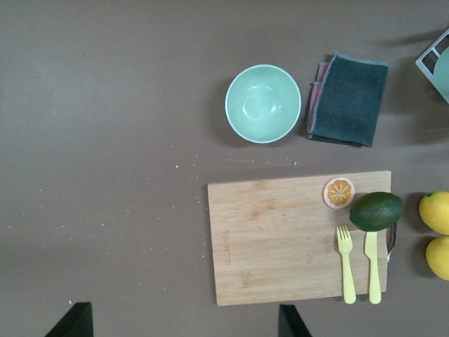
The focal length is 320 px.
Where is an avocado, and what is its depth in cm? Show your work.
Position in the image: (376, 210)
Endpoints: (376, 192), (376, 231)
Span in the image = 231 - 192 = 39 px
Real span: about 6.5 cm
Depth = focal length * real span / span in the image = 320 * 6.5 / 39 = 53.3 cm
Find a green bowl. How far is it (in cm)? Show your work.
Position in the image: (262, 98)
Endpoints: (263, 64), (263, 143)
Span in the image = 143 - 64 = 79 px
Real span: about 12.3 cm
Depth = focal length * real span / span in the image = 320 * 12.3 / 79 = 49.8 cm
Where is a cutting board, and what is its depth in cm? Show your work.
Position in the image: (273, 226)
Endpoints: (298, 177), (308, 298)
Span in the image = sqrt((308 - 298)^2 + (298 - 177)^2) = 121 px
Real span: about 23.4 cm
Depth = focal length * real span / span in the image = 320 * 23.4 / 121 = 61.9 cm
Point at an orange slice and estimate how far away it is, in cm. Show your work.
Position in the image: (339, 191)
Endpoints: (323, 192), (354, 192)
Span in the image = 354 - 323 = 31 px
Real span: about 5.5 cm
Depth = focal length * real span / span in the image = 320 * 5.5 / 31 = 56.8 cm
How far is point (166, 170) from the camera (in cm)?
56.6
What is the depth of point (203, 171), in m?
0.567
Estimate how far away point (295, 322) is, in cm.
12.8
